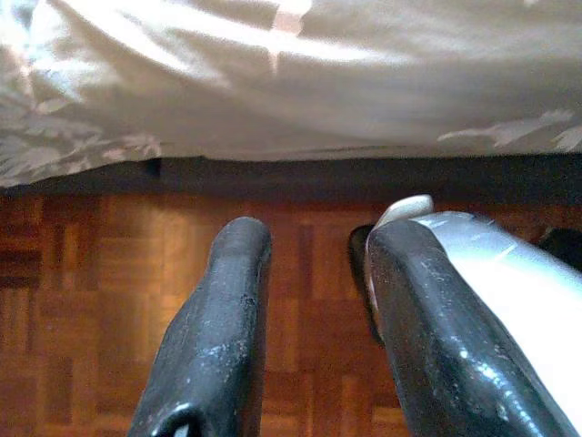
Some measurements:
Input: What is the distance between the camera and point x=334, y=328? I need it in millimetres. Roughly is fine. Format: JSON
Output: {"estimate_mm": 664}
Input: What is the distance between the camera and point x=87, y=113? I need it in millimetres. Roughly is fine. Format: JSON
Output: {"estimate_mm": 311}
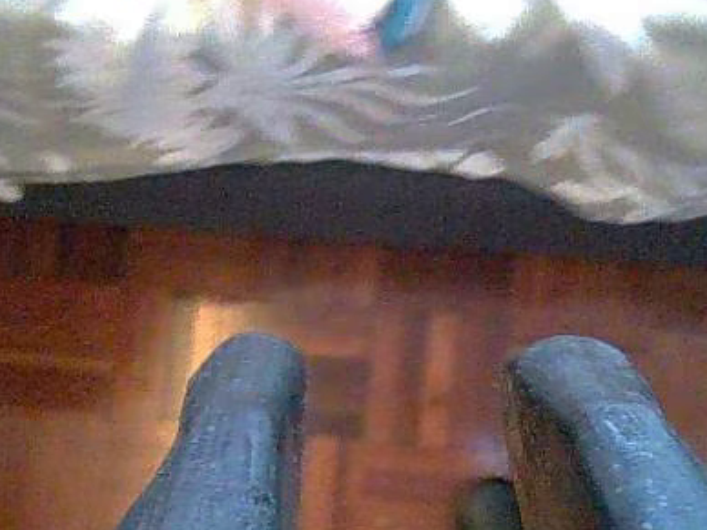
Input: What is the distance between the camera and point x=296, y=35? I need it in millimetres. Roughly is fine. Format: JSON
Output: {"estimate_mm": 287}
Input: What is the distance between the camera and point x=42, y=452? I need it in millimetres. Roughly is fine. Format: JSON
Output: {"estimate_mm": 764}
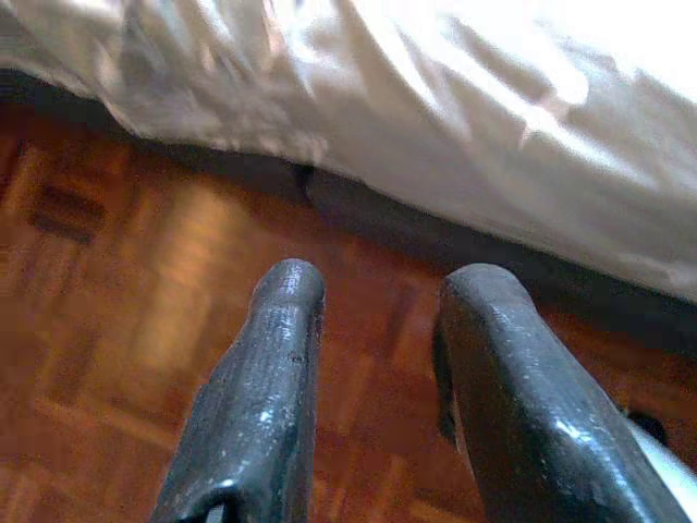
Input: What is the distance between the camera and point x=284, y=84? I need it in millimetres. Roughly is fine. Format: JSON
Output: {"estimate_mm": 358}
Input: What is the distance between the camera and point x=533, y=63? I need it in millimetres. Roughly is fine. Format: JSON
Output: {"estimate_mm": 316}
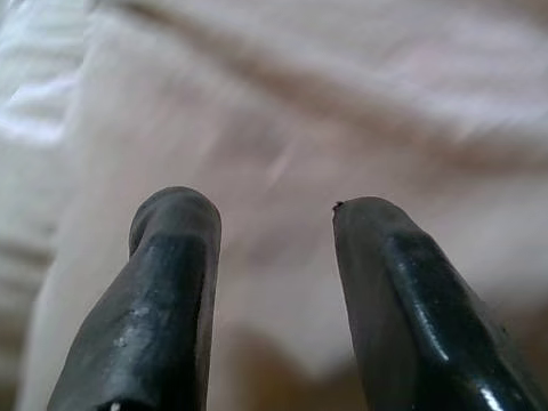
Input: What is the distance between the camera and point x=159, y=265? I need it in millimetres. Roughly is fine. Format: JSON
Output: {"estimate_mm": 65}
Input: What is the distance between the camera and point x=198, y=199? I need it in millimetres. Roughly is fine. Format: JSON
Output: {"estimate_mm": 93}
